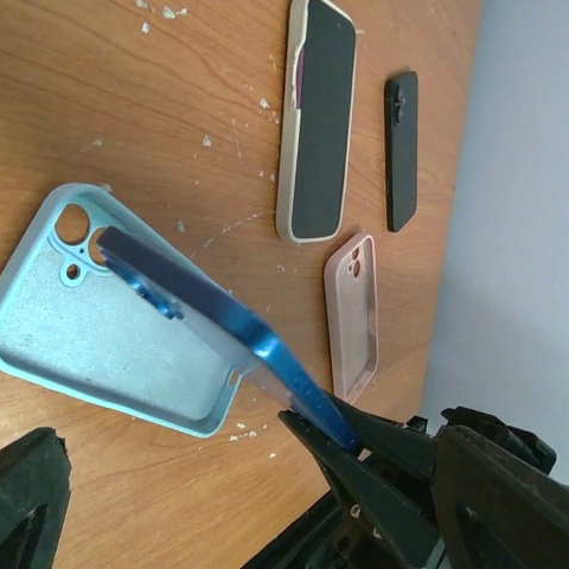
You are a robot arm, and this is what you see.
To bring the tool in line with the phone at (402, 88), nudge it right.
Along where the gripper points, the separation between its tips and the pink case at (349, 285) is 29.2 cm.
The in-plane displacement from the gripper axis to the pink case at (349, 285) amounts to 8.6 cm right and 9.5 cm down.
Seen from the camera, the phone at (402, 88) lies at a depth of 41.6 cm.
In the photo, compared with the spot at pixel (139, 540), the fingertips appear higher.
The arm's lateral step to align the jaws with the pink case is 8.6 cm right.
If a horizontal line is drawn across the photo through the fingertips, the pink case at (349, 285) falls above it.
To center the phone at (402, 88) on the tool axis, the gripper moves 13.7 cm right and 5.9 cm up.
